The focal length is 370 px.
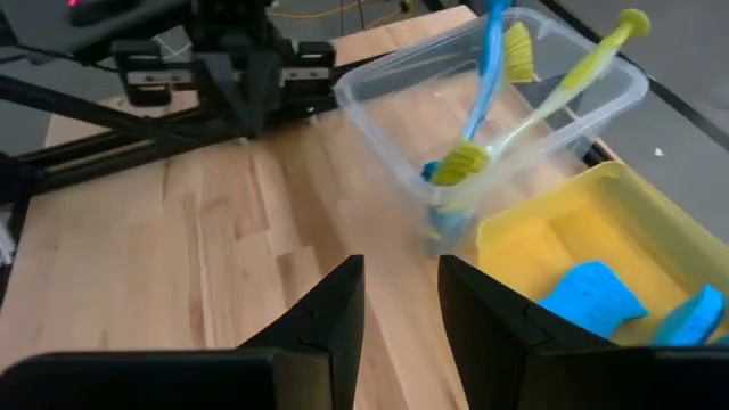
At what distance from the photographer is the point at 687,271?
366 millimetres

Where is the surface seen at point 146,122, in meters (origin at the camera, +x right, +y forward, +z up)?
(-0.306, 0.497, 0.112)

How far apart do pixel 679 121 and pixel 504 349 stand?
6.729 feet

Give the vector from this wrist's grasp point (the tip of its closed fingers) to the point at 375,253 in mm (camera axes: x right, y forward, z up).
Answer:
(-7, 317, -37)

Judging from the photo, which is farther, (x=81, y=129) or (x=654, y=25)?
(x=654, y=25)

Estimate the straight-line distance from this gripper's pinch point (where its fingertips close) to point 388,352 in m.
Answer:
0.28

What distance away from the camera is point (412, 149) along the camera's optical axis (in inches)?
20.20

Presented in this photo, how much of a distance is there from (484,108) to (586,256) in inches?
7.71

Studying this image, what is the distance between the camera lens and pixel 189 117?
55.4cm

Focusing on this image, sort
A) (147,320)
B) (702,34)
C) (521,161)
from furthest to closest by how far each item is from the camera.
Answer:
(702,34), (147,320), (521,161)

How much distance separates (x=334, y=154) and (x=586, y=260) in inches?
13.25

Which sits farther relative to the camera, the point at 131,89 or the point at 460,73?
the point at 460,73

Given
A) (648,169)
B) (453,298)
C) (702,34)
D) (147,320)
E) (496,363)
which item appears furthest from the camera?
(702,34)

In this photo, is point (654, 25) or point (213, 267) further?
point (654, 25)

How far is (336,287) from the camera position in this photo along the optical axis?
3.22 inches

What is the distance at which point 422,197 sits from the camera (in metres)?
0.30

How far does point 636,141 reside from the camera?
155.1 cm

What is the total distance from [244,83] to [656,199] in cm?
41.4

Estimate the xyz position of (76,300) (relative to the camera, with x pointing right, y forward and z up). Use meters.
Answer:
(-0.341, 0.422, -0.110)

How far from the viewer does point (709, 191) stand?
1387 mm

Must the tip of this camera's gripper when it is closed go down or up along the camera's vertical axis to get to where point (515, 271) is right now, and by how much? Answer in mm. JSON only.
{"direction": "down", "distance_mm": 53}

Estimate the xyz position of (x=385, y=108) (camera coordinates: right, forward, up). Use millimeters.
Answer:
(20, 565, 147)

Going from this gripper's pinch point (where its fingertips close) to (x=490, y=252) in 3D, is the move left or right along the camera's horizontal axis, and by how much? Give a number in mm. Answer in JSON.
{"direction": "right", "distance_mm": 119}

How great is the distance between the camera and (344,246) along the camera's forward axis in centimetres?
43.4

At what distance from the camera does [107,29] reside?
2.119 ft

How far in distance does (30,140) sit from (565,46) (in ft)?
2.58

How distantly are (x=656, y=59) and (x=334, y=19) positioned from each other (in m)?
1.76
